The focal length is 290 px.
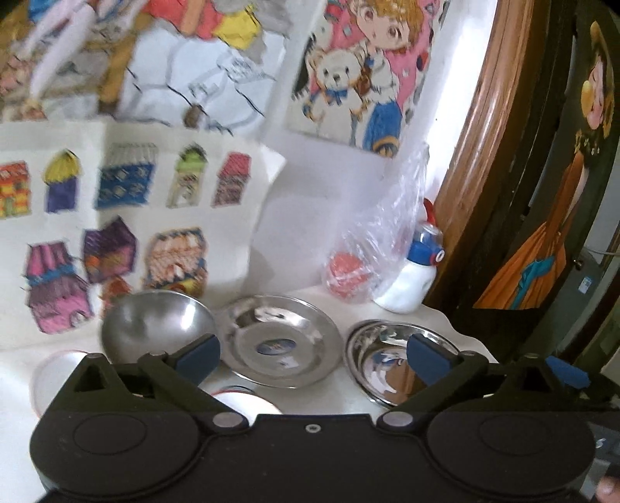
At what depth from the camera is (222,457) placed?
0.046m

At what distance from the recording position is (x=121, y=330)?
0.238 meters

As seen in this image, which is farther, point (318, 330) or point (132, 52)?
point (318, 330)

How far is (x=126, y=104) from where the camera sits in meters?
0.173

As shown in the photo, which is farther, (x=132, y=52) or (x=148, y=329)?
(x=148, y=329)

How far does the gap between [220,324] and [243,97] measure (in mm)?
256

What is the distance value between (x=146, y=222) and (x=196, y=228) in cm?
5.9

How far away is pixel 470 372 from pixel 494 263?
0.773 meters

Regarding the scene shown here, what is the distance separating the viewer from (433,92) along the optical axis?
16.96 inches

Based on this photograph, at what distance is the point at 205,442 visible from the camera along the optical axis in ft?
0.165

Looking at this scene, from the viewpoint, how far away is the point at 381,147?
425 millimetres

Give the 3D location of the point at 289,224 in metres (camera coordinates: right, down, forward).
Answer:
(-0.032, -0.057, 0.388)

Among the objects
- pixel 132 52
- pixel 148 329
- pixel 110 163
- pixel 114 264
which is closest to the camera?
pixel 132 52

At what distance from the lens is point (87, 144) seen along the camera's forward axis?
0.167m

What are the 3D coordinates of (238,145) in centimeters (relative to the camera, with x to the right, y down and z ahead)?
(-7.6, -12.4, 27.1)

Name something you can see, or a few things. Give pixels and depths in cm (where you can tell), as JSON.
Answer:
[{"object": "clear plastic bag", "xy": [367, 251]}, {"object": "deep steel bowl", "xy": [154, 325], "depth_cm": 27.0}, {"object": "shallow steel plate", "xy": [278, 344], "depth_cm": 34.9}, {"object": "blue cap", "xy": [422, 253], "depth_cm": 43.8}]

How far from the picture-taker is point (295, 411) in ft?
0.894

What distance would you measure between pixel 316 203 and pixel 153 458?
15.08 inches
